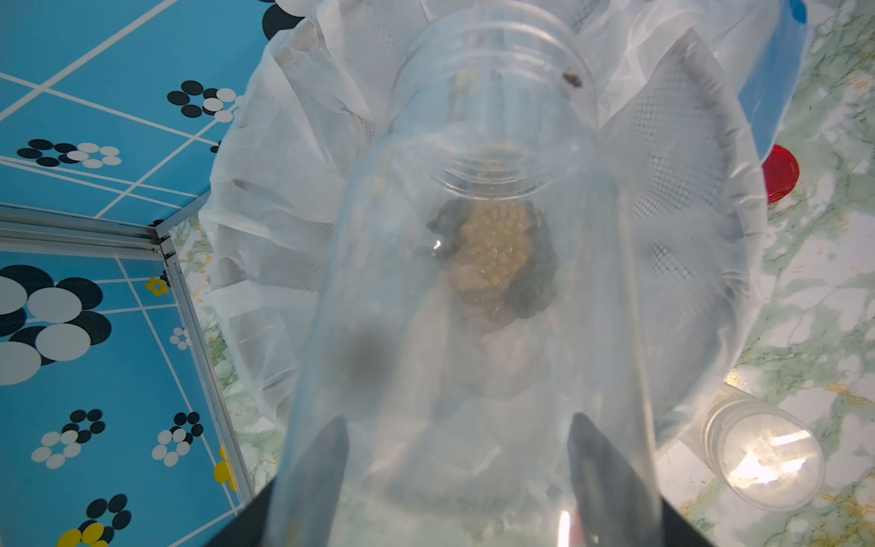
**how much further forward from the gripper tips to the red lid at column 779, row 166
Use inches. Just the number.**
8.8

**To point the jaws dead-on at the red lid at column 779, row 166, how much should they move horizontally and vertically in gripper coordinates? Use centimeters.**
right 30.2, then up 3.1

